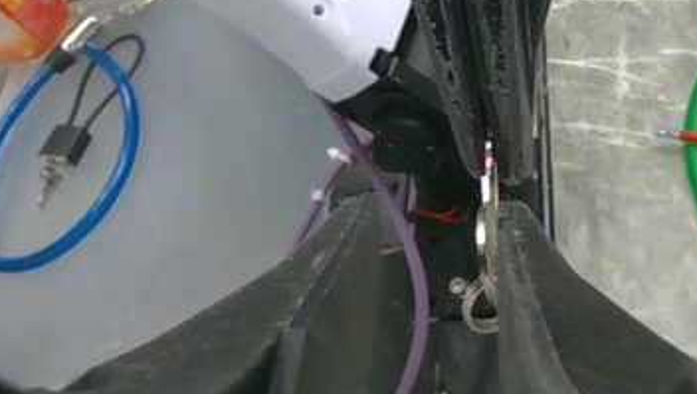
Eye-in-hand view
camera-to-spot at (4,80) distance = 87.8 cm
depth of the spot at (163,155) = 71.3 cm
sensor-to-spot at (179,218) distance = 67.0 cm
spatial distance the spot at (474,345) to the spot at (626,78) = 19.8 cm
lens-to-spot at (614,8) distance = 56.9 cm
